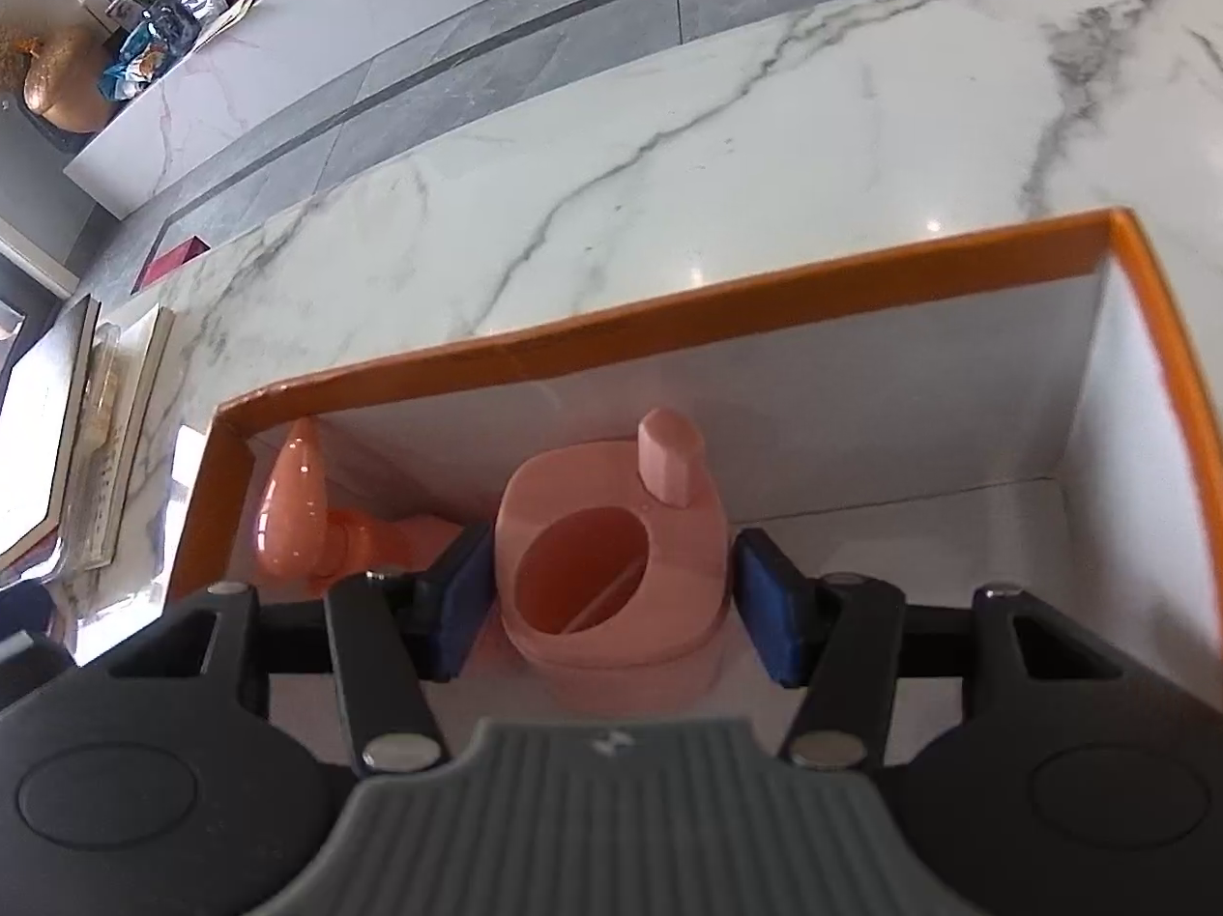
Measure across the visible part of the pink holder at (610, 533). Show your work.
Physical size ≈ 4.0 cm
Opposite edges: (496, 572), (726, 556)
Size in the image = √((726 − 496)² + (572 − 556)²) = 231 px
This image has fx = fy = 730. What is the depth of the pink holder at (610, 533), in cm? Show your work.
Depth = focal length × physical size / size in the image = 730 × 4.0 / 231 = 12.6 cm
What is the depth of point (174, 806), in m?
0.043
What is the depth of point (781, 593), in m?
0.097
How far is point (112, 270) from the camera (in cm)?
179.3
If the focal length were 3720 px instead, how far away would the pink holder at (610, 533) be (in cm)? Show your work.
Depth = focal length × physical size / size in the image = 3720 × 4.0 / 231 = 64.4 cm
